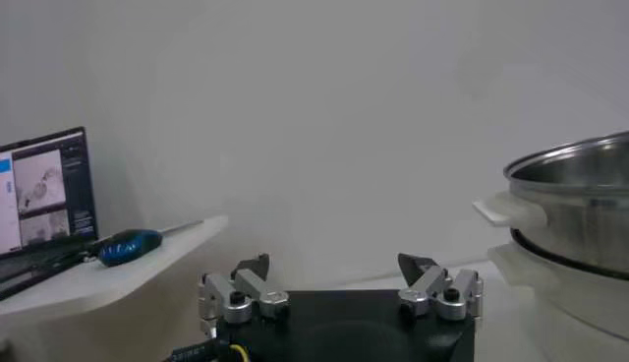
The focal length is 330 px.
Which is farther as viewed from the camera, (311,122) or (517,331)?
(311,122)

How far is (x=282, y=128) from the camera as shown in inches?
26.45

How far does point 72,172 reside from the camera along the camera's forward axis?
0.687m

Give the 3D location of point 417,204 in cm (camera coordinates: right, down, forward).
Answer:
(20.6, 3.6, 65.2)

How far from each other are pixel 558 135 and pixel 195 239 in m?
0.664

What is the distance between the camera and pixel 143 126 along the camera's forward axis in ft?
2.371

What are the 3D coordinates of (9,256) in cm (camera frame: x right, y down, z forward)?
(-65.4, 14.9, 68.9)

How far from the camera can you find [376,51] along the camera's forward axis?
62.0cm

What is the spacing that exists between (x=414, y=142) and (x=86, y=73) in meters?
0.736

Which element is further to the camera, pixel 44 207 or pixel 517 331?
pixel 44 207

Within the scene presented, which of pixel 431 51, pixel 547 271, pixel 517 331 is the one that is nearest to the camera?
pixel 547 271

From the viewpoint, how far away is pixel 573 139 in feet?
1.924

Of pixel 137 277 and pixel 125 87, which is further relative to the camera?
pixel 125 87

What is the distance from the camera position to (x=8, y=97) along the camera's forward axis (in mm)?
767

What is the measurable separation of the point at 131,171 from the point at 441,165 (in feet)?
2.239

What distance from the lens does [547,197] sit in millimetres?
281

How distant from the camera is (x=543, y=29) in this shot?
56.9cm

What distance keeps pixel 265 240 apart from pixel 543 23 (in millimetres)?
674

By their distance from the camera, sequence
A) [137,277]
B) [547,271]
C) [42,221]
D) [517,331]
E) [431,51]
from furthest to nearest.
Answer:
1. [42,221]
2. [431,51]
3. [517,331]
4. [137,277]
5. [547,271]

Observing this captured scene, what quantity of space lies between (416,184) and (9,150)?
89.1 centimetres

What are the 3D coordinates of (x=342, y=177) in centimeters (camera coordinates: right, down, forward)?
(5.7, -1.8, 66.8)

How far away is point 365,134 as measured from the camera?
0.647 metres

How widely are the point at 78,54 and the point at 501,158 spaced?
928 millimetres
